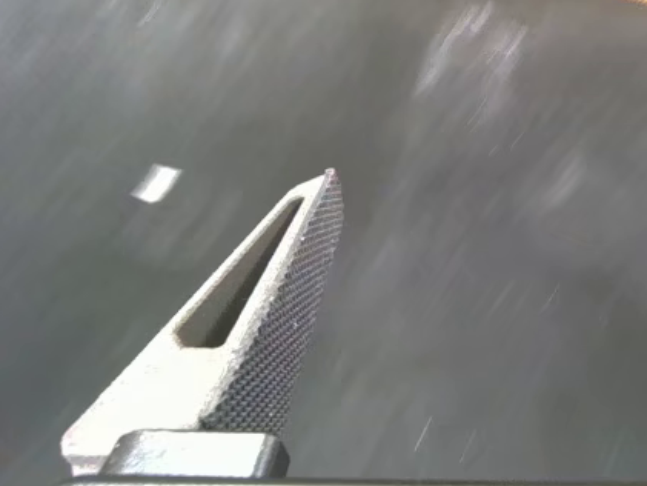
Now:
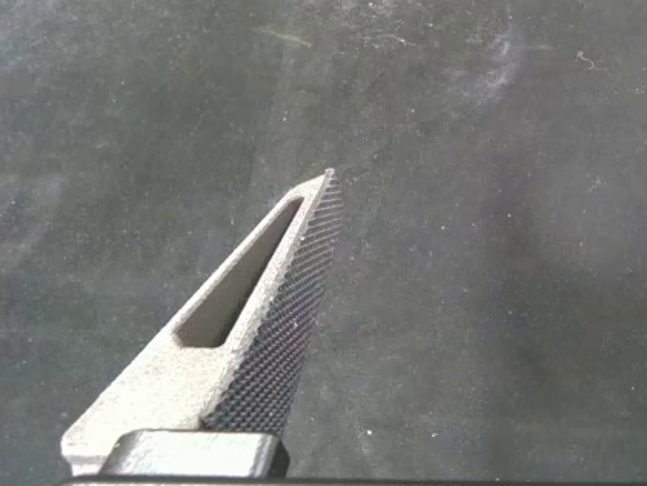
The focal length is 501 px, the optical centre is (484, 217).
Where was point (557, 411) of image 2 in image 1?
[561, 454]
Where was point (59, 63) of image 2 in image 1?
[246, 113]
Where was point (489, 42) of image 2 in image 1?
[562, 163]
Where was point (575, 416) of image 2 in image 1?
[573, 461]
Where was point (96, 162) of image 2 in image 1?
[261, 194]
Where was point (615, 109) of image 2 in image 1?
out of view
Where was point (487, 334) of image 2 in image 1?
[521, 386]
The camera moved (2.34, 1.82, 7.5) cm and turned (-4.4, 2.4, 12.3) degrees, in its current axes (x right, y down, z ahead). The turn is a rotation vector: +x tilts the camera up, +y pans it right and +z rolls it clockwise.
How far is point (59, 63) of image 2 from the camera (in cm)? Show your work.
Same point in image 1: (246, 113)
Lens distortion: too large to triangulate
Depth by eye ≈ 24.1 cm
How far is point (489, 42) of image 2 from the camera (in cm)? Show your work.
Same point in image 1: (562, 163)
Lens distortion: small
With the camera's turn undone = (562, 163) rotated by (4.4, -2.4, -12.3) degrees = (524, 111)
Shift in y = 111 − 42 = 69 px
Pixels from centre = 111 − 217 = -106 px
Depth = (focal length × move down − pixels from centre × move ahead) ÷ shift = (501 × 1.82 − (-106) × 7.5) ÷ 69 = (911.82 − (-795)) ÷ 69 = 1706.82 ÷ 69 = 24.7 cm
